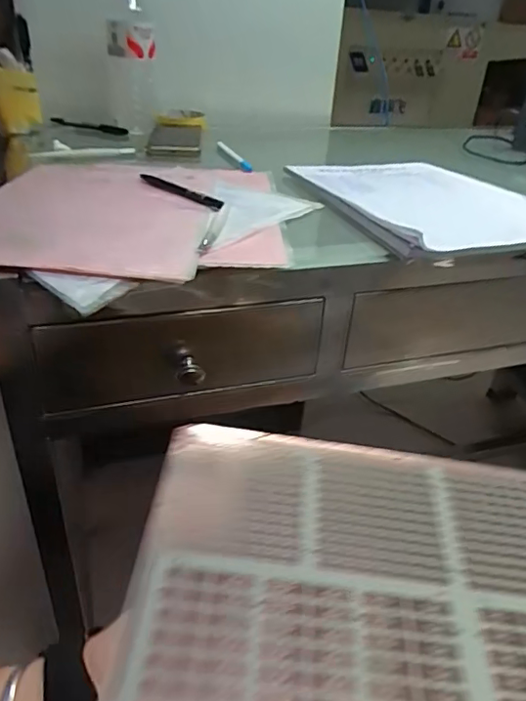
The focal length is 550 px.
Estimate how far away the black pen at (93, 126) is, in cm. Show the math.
Opposite edges: (49, 119), (128, 133)
Physical size across the line of sight: about 12.2 cm
Apparent size = sqrt((128 - 49)^2 + (133 - 119)^2) = 80 px
Depth = focal length * physical size / apparent size = 550 * 12.2 / 80 = 83.9 cm
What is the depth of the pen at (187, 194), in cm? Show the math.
Opposite edges: (140, 175), (222, 208)
Physical size across the line of sight: about 9.3 cm
Apparent size = sqrt((222 - 140)^2 + (208 - 175)^2) = 88 px
Depth = focal length * physical size / apparent size = 550 * 9.3 / 88 = 58.1 cm
